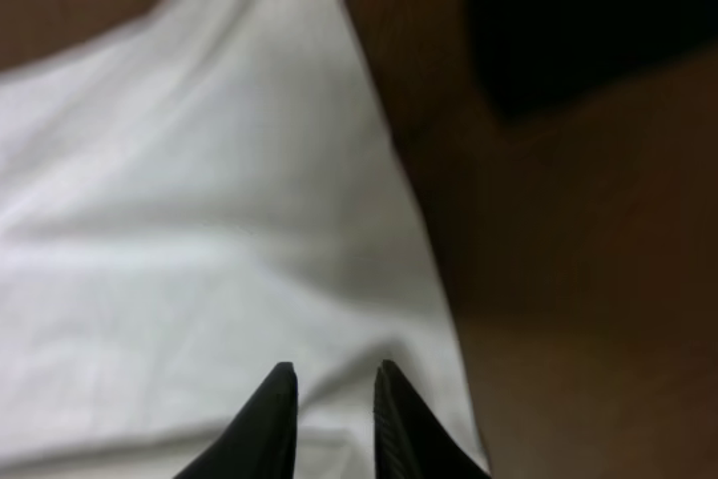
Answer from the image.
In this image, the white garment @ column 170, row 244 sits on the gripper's left.
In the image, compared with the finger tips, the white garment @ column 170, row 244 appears higher.
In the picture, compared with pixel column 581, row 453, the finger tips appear higher.
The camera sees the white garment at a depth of 0.18 m.
